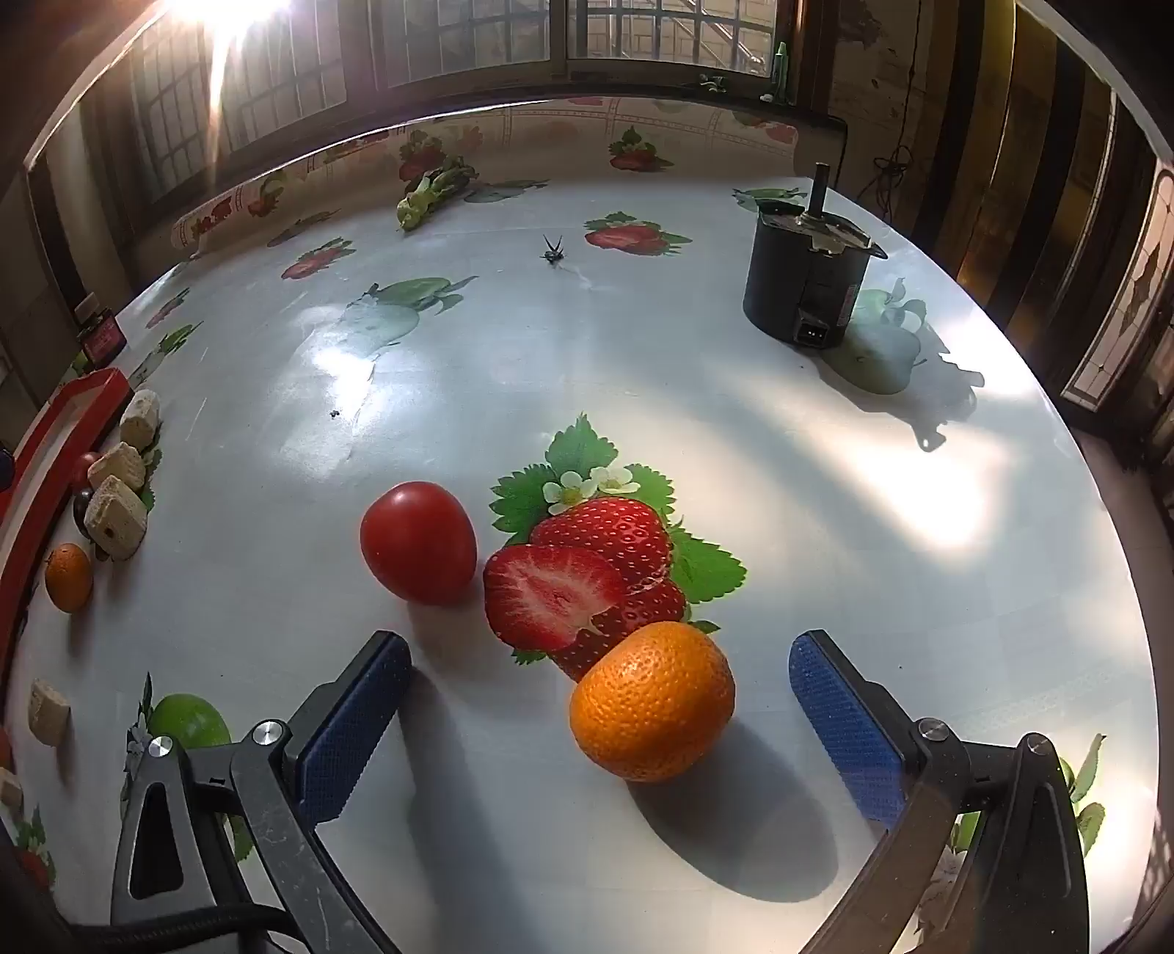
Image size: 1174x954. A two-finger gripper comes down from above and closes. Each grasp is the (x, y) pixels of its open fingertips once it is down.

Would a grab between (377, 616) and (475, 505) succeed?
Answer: Yes

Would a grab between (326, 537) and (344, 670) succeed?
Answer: No

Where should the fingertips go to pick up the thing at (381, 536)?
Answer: [[354, 611], [503, 511]]

